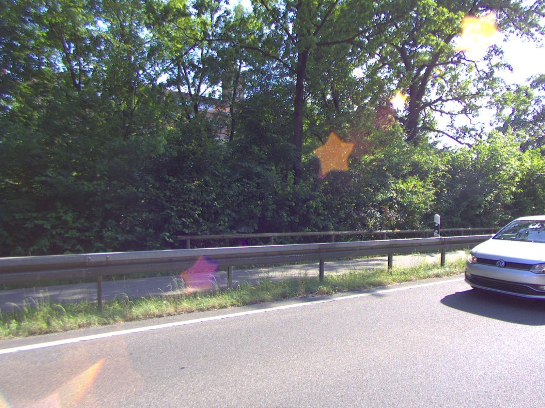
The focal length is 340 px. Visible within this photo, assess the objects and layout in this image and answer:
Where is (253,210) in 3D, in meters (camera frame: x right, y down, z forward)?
(-0.55, 0.18, 10.00)

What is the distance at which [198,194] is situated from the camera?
8767mm

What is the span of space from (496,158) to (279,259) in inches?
533

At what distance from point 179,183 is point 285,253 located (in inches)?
148

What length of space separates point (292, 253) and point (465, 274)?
166 inches

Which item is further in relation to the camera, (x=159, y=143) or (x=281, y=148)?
(x=281, y=148)

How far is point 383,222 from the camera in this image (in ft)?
41.2

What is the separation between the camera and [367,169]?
1339 centimetres

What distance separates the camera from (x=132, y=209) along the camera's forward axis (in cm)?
824

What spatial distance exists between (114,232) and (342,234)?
22.6ft

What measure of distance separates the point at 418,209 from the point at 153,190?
31.4ft

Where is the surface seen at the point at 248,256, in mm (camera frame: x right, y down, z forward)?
(-416, 880, 5881)

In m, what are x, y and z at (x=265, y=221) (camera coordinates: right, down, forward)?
(-0.22, 0.54, 10.92)

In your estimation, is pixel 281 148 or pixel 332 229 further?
pixel 281 148

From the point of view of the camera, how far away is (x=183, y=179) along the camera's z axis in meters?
8.77

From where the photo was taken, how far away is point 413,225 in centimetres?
1240

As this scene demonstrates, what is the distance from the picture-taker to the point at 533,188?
1681 cm

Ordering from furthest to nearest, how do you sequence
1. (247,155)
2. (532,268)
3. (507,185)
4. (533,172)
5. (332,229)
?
1. (533,172)
2. (507,185)
3. (247,155)
4. (332,229)
5. (532,268)

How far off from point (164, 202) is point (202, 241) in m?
1.37

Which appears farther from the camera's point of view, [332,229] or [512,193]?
[512,193]

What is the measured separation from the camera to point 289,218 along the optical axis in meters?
9.99

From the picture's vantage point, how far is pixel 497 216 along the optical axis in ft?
50.0

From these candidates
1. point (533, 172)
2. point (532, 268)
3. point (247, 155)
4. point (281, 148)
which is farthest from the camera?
point (533, 172)
